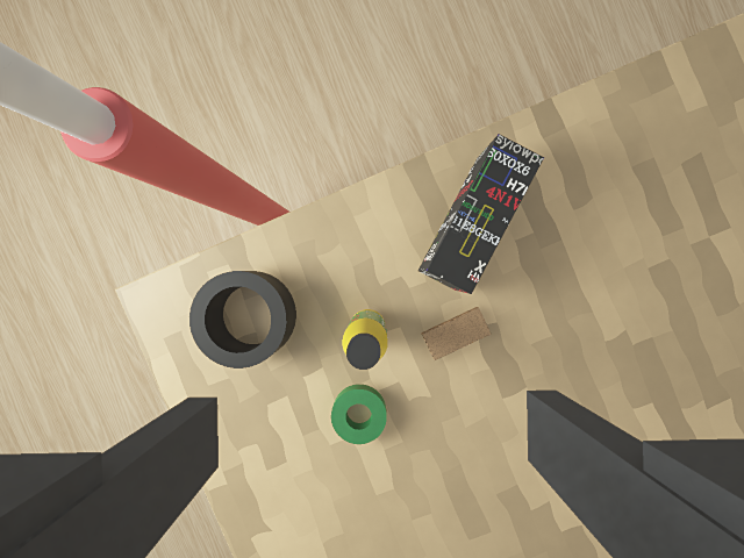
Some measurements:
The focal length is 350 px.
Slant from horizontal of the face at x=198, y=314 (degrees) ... 1
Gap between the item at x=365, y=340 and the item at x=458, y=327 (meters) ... 0.045
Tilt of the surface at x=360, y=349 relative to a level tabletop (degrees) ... 0
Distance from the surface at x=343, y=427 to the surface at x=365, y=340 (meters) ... 0.180
